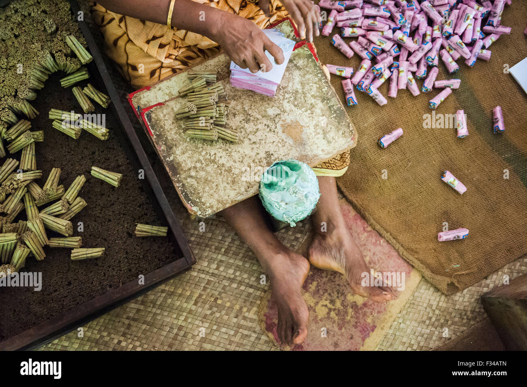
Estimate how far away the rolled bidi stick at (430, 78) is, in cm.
238.7
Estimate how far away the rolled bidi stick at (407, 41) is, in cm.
237.3
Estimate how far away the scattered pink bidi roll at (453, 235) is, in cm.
221.3
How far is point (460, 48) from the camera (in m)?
2.39
